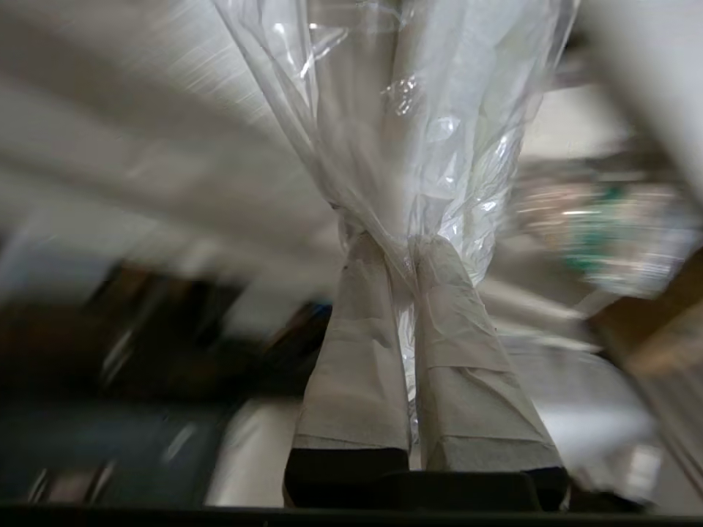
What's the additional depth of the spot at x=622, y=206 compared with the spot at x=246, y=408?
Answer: Roughly 27.0 centimeters farther from the camera.
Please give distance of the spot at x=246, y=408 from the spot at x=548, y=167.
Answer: Best guess: 54.1 centimeters.
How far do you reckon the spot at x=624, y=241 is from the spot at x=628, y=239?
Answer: Approximately 0.7 centimeters.
